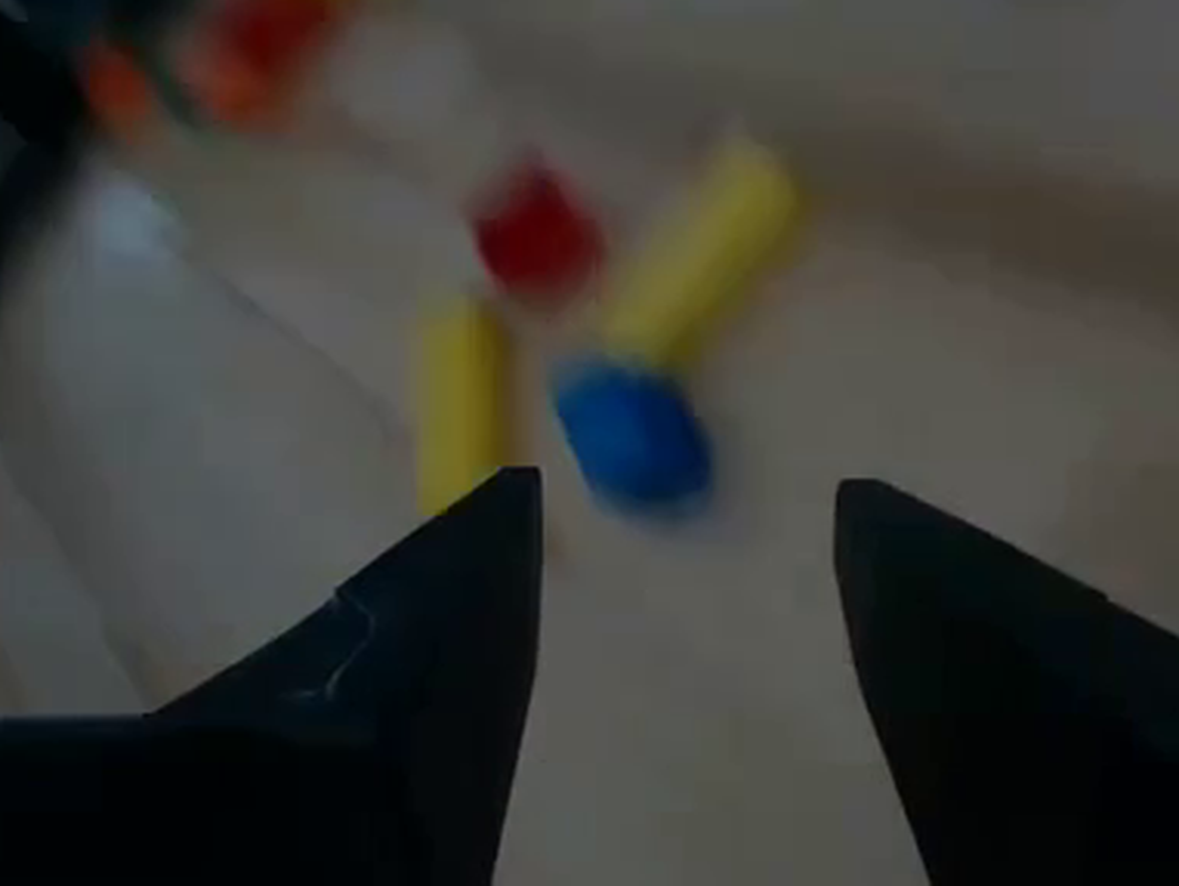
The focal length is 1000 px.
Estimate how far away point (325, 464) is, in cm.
34.7
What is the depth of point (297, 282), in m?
0.401
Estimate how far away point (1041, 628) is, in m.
0.070
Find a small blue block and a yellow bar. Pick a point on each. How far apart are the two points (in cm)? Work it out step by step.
Small blue block: pixel (634, 427), depth ≈ 23.7 cm
Yellow bar: pixel (695, 270), depth ≈ 26.8 cm
Gap across the image ≈ 4.3 cm
Depth gap = 26.8 - 23.7 = 3.1 cm
Distance = sqrt(gap across the image^2 + depth gap^2) = sqrt(4.3^2 + 3.1^2) = 5.3 cm
